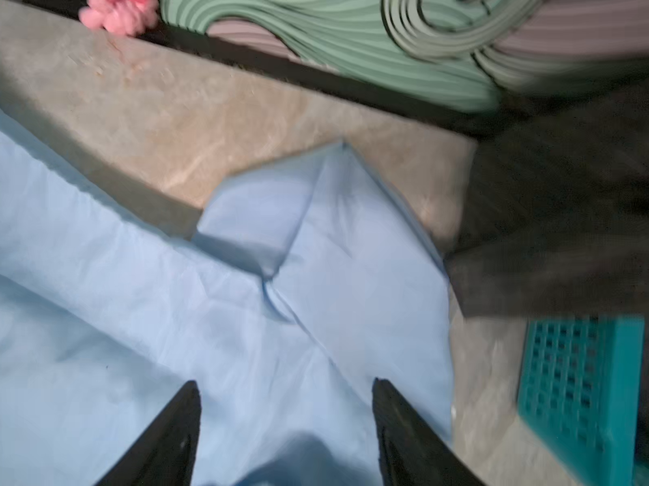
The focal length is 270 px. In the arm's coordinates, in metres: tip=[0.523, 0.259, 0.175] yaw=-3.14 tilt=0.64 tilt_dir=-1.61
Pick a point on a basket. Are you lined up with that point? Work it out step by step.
Basket: pixel (580, 378)
Going straight down, the gripper lands at: (275, 332)
Error right in the image ≈ 0.212 m
Error up in the image ≈ -0.024 m
Image right, in the arm's axes = (cos(yaw), sin(yaw)) = (cos(-3.14), sin(-3.14)) = (-1.000, -0.002)
Image up, in the arm's axes = (-sin(yaw), cos(yaw)) = (0.002, -1.000)
Move = error right × image right + error up × image up = 0.212 × (-1.000, -0.002) + (-0.024) × (0.002, -1.000) = (-0.212, 0.024) m
New position = tip + move = (0.523, 0.259) + (-0.212, 0.024) = (0.311, 0.283) m
Length of the move = √((-0.212)² + 0.024²) = 0.213 m
Lined up (within 0.02 m)? 0.213 ≥ 0.02, so no
